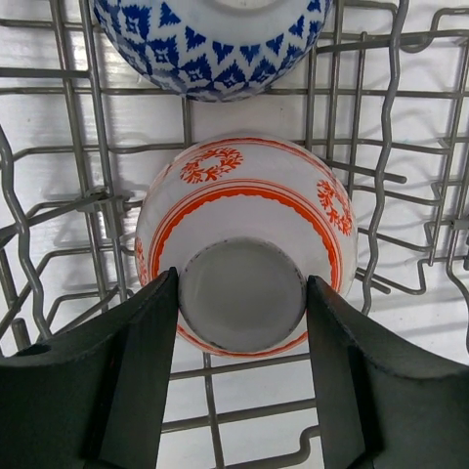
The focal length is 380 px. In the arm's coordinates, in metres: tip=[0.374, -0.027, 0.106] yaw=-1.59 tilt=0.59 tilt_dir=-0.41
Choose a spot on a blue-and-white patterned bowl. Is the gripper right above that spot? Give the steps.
Blue-and-white patterned bowl: at (210, 51)
Going straight down, the gripper lands at: (245, 282)
Error right in the image ~ -0.007 m
Error up in the image ~ 0.085 m
Image right, in the arm's axes = (cos(yaw), sin(yaw)) = (cos(-1.59), sin(-1.59)) = (-0.019, -1.000)
Image up, in the arm's axes = (-sin(yaw), cos(yaw)) = (1.000, -0.019)
Move = error right * image right + error up * image up = -0.007 * (-0.019, -1.000) + 0.085 * (1.000, -0.019) = (0.085, 0.005) m
Target = tip + move = (0.374, -0.027) + (0.085, 0.005) = (0.459, -0.022) m
Length of the move = sqrt(0.085**2 + 0.005**2) = 0.085 m
Lined up (within 0.02 m)? 0.085 >= 0.02, so no
